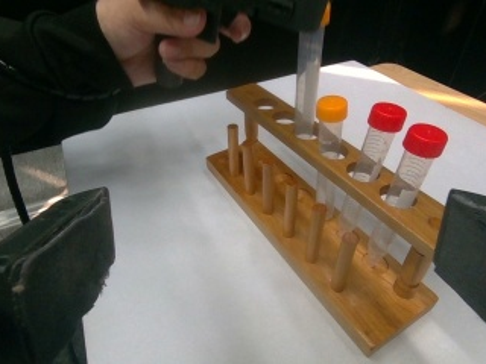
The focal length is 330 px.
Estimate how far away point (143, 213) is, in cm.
32.6
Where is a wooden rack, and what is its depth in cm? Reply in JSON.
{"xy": [377, 299], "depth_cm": 23.3}
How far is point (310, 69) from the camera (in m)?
0.235
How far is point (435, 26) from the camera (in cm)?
129.8
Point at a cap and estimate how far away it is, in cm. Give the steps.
Location: (426, 138)
Endpoints: (419, 156), (431, 126)
Apparent size = √((431 - 419)² + (156 - 126)²) = 32 px
Actual size ≈ 1.9 cm
Distance from the camera = focal length · actual size / apparent size = 330 · 1.9 / 32 = 19.6 cm
